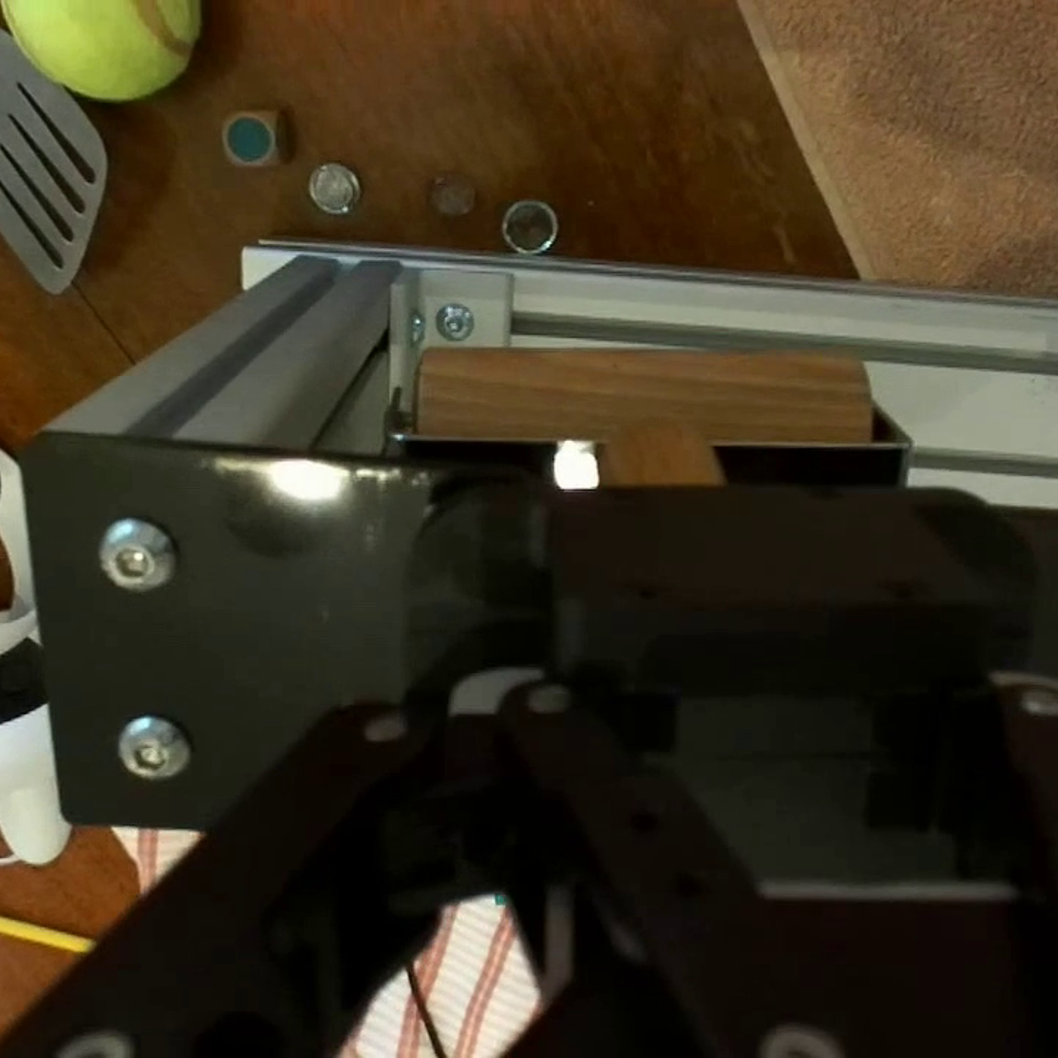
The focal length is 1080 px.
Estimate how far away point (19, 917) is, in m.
0.560
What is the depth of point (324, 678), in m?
0.199
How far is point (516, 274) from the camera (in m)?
0.393
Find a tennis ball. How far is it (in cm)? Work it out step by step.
Position in the image: (109, 46)
Endpoints: (22, 50), (191, 50)
Apparent size = 191 - 22 = 169 px
Physical size: about 5.4 cm
Depth = focal length * physical size / apparent size = 1080 * 5.4 / 169 = 34.5 cm
